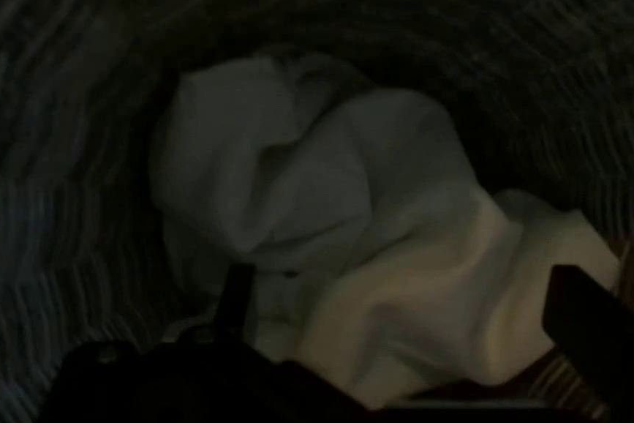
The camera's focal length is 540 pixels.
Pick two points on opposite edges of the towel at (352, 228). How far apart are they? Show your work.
Physical span ~ 19.1 cm
Opposite edges: (172, 105), (539, 357)
Apparent span = sqrt((539 - 172)**2 + (357 - 105)**2) = 445 px
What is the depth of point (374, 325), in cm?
24.6
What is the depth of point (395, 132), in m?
0.274
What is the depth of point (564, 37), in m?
0.211
